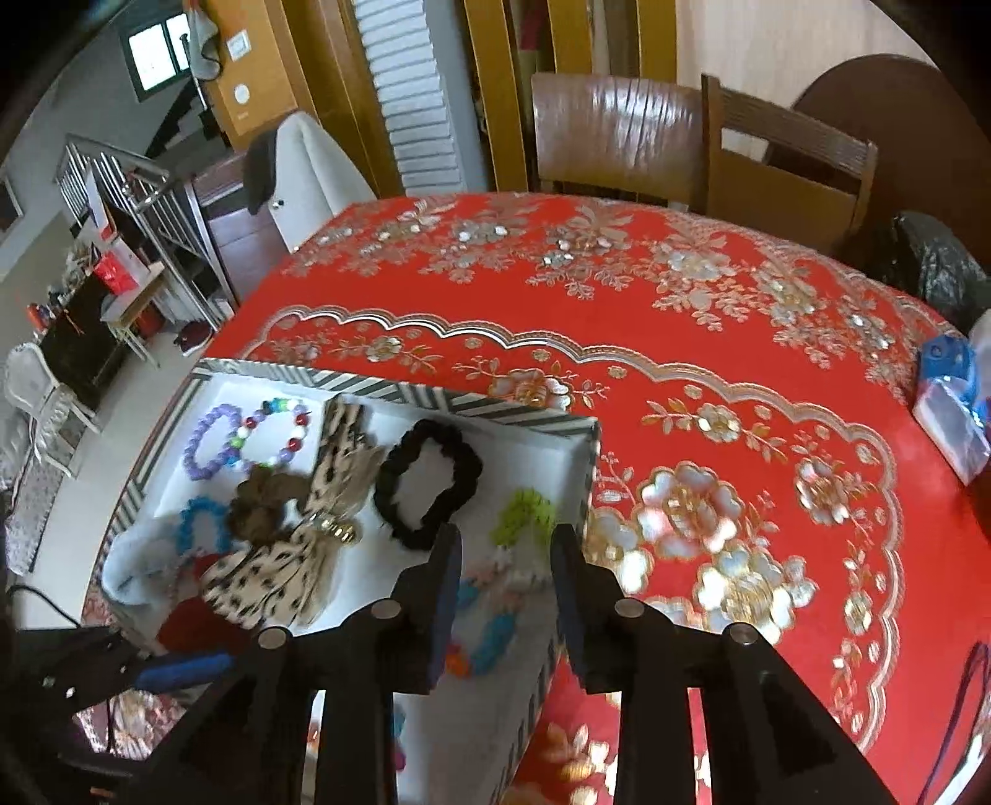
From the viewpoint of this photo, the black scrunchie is 21 centimetres away.
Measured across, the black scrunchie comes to 6 centimetres.
